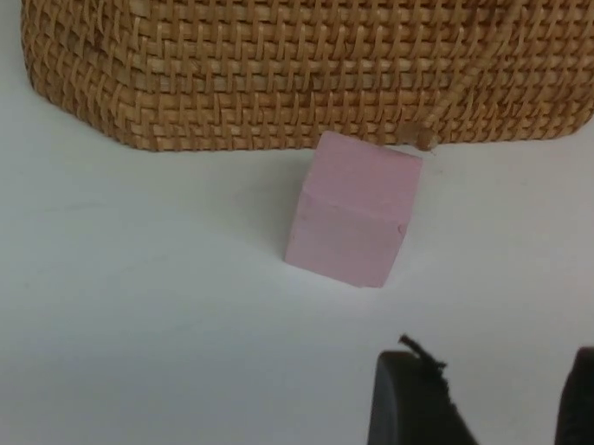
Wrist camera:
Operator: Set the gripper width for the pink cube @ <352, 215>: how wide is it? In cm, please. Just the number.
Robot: 3.4
